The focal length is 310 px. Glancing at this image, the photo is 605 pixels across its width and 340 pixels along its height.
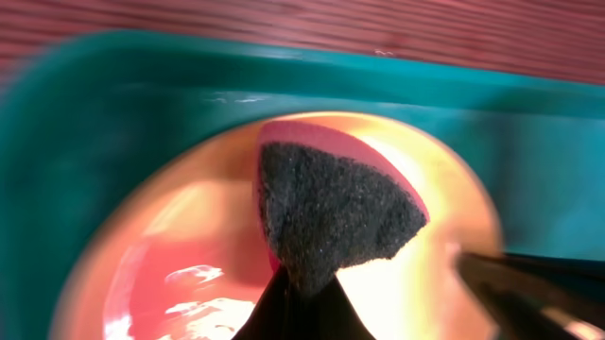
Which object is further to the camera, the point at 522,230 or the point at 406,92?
the point at 522,230

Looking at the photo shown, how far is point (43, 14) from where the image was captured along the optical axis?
0.319 feet

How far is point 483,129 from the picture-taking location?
0.152 m

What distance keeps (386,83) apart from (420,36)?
1.24 inches

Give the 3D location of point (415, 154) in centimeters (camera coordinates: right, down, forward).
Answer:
(5.2, -0.8, 14.3)

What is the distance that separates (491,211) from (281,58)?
13.5cm

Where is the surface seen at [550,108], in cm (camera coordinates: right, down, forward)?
(12.8, -3.3, 15.8)

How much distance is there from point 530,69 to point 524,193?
66 mm

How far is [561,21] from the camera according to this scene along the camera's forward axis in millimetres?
154

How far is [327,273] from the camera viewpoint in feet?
0.256

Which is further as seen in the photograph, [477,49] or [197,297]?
[477,49]

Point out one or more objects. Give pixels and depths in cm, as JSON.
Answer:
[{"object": "sponge", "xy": [331, 212], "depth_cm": 7.9}]

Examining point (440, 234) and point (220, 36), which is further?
point (440, 234)

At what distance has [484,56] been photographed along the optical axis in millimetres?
145

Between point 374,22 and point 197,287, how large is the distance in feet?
0.429

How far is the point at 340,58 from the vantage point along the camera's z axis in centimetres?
11.4

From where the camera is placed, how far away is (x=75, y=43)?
0.091 meters

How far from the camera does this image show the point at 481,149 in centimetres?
15.3
